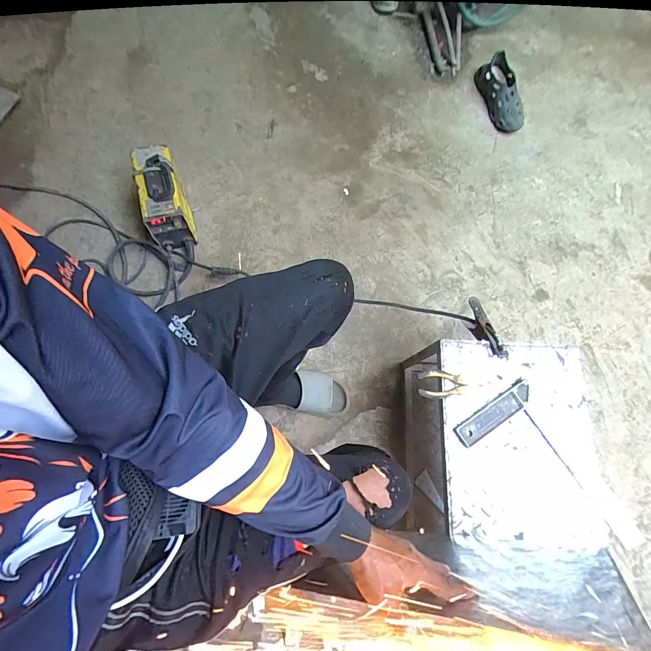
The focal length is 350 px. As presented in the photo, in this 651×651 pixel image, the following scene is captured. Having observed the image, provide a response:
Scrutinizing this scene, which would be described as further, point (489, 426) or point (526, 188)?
point (526, 188)

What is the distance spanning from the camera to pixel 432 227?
3.691ft

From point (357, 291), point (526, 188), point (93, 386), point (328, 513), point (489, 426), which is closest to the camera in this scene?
point (93, 386)

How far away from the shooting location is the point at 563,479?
0.67 m

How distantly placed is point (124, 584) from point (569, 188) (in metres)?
1.53

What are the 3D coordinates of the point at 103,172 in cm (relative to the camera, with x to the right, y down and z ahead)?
(-64.9, -44.8, 101.3)

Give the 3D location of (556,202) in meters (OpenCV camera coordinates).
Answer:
(0.795, -0.421, 1.191)

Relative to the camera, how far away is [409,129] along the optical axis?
1.22m

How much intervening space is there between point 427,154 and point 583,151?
22.98 inches

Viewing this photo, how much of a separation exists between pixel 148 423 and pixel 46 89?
4.538 feet

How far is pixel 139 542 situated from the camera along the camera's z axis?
11.57 inches

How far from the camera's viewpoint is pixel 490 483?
65.1 centimetres

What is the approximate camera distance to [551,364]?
721mm

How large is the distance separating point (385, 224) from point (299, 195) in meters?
0.29

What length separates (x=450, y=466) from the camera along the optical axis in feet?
2.15

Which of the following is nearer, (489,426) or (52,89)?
(489,426)

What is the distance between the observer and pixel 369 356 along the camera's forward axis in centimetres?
102.1

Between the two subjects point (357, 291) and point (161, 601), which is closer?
point (161, 601)

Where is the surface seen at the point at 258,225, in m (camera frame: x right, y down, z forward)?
(-0.205, -0.305, 1.057)

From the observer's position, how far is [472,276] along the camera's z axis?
110.3 centimetres

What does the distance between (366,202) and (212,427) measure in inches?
38.37

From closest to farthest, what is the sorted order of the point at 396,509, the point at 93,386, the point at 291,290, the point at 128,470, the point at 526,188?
the point at 93,386 → the point at 128,470 → the point at 396,509 → the point at 291,290 → the point at 526,188

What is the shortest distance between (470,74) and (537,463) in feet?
4.65
